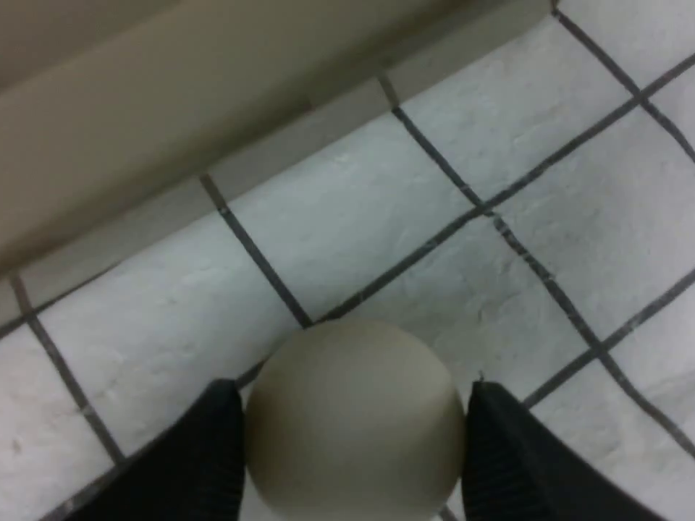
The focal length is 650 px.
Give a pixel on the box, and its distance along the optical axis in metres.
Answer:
[56,167], 0.057 metres

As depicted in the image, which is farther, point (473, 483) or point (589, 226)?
point (589, 226)

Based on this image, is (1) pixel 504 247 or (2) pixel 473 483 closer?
(2) pixel 473 483

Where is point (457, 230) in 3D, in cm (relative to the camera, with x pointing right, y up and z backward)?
(2.5, 0.7, -14.9)

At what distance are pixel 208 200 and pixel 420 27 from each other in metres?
0.08

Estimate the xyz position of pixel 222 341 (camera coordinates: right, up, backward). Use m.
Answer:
(-0.027, -0.018, -0.142)

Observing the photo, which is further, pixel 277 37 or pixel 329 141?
pixel 329 141

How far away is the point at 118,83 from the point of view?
59 millimetres

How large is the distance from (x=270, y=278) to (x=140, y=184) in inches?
3.44

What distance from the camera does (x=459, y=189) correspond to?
0.500ft

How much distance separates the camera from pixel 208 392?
110 millimetres

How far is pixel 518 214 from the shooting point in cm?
15.1

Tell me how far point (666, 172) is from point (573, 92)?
29 millimetres

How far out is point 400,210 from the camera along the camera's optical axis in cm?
15.1

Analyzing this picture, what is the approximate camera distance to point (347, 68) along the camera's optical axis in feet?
0.21

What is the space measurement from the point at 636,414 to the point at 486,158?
0.07m

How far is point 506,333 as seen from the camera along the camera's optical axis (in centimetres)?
14.3

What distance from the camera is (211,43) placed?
0.06m
